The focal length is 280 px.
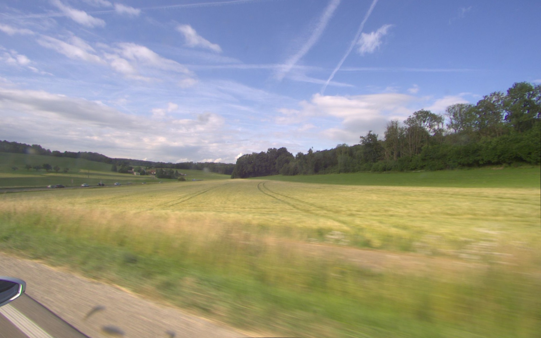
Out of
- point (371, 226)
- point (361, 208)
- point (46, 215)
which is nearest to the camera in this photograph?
point (46, 215)

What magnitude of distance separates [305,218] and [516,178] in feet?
191

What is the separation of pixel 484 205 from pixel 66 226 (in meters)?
23.5

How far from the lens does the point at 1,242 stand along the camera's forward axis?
19.2 feet

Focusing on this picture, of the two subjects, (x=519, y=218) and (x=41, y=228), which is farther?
(x=519, y=218)

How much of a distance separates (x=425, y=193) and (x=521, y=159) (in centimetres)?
6565

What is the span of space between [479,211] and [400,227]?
777 centimetres

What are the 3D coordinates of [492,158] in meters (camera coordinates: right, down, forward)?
(63.28, -4.24, 78.93)

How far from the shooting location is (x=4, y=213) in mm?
10269

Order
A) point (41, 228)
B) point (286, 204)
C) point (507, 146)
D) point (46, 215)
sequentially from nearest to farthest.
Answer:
point (41, 228) < point (46, 215) < point (286, 204) < point (507, 146)

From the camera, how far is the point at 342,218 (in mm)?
14752

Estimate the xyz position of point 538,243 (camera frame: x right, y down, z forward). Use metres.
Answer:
(8.09, 2.01, 8.36)

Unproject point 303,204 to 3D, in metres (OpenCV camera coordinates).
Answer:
(3.13, 2.75, 26.13)

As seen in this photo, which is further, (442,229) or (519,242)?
(442,229)

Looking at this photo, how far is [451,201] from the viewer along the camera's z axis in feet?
72.4

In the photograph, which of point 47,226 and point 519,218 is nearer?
point 47,226

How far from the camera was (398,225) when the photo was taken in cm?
1258

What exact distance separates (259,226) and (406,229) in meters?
6.88

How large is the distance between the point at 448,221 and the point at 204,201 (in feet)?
95.4

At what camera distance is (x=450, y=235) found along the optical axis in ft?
31.8

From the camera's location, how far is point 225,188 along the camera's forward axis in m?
76.6

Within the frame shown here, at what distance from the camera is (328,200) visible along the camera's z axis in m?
28.9

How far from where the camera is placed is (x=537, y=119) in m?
78.5
